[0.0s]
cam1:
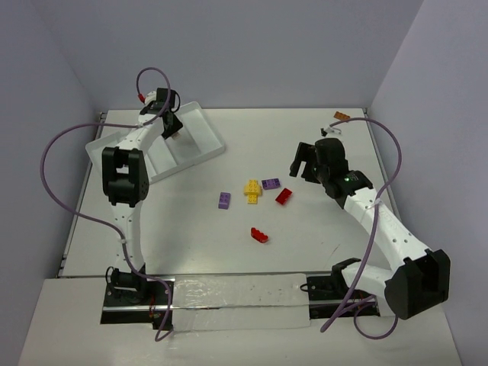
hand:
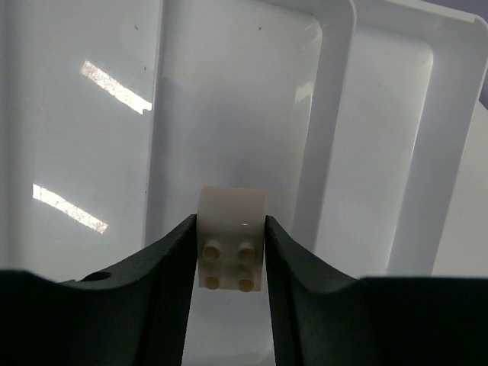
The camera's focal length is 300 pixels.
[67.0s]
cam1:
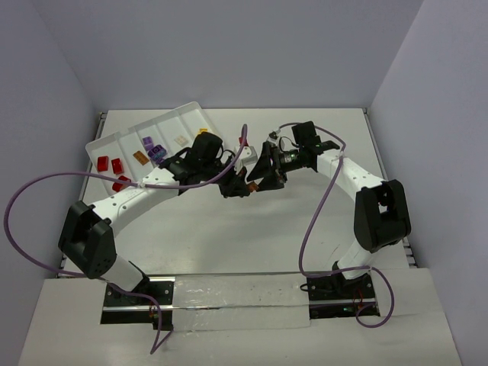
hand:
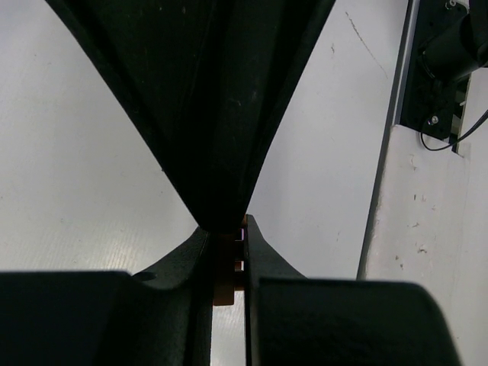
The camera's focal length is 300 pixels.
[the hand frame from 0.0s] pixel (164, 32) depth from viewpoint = 17.1 centimeters.
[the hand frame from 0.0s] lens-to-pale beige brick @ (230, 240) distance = 13.3 centimeters.
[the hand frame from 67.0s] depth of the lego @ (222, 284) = 11.7 centimeters.
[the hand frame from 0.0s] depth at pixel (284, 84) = 19.2 centimeters.
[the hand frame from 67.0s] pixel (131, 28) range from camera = 6.7 centimeters.
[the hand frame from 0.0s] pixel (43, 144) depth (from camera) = 16.9 centimeters.
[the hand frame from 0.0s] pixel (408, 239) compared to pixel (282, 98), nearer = Pixel (282, 98).
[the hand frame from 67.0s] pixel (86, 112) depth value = 29.2 centimeters.
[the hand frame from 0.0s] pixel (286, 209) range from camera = 21.1 centimeters.
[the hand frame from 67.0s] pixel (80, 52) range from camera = 29.6 centimeters.
